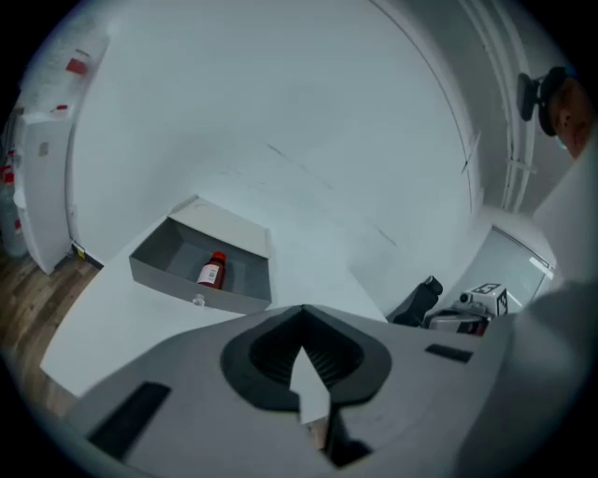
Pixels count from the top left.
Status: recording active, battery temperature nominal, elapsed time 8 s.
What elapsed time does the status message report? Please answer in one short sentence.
The reported elapsed time is 8 s.

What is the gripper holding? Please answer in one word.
Nothing

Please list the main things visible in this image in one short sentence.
The image shows an open grey box, a small bottle with a red cap, a white table, a dark gripper, a white cube with black markings, and part of a person's face.

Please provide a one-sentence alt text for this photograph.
A fisheye view over a gripper shows a white table bearing an open box with a small bottle inside.

Estimate how far from the lens the bottle at column 212, row 272 is. Measure in centimeters. Round it.
20

